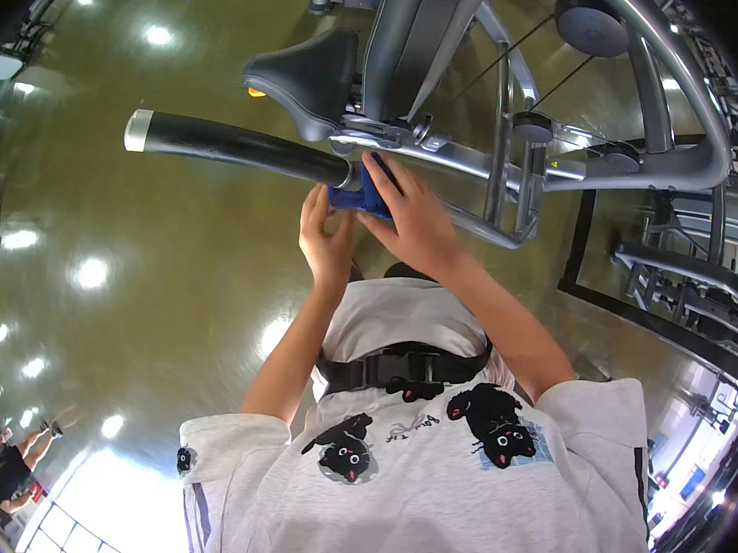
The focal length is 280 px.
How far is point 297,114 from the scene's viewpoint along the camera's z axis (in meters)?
0.59

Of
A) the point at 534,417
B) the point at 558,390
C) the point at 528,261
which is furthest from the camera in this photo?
the point at 528,261

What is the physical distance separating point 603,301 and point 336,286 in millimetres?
1756

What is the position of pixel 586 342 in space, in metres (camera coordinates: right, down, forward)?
(1.485, 0.420, 1.478)

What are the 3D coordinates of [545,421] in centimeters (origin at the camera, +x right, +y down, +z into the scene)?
(16.1, 12.7, 19.5)

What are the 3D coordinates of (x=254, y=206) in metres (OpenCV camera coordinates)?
(-0.465, -0.292, 1.077)

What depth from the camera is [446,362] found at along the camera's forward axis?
308mm

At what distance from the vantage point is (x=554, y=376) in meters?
0.27

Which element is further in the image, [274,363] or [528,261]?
[528,261]

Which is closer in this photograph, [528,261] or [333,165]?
[333,165]

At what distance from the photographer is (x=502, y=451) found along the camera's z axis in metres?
0.16

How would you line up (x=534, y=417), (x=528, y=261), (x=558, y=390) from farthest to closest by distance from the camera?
(x=528, y=261), (x=558, y=390), (x=534, y=417)

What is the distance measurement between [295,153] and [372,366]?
24.4cm

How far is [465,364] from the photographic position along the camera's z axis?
309mm

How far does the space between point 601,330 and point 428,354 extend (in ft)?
6.03

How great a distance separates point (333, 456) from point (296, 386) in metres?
0.15

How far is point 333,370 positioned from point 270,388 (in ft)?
0.27

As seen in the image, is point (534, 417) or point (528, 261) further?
point (528, 261)

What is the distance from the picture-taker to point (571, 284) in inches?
50.50

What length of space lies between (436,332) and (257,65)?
70.3 centimetres

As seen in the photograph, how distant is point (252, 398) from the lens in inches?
11.62

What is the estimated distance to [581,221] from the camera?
119.2 centimetres

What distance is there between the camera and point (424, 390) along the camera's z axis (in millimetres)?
267
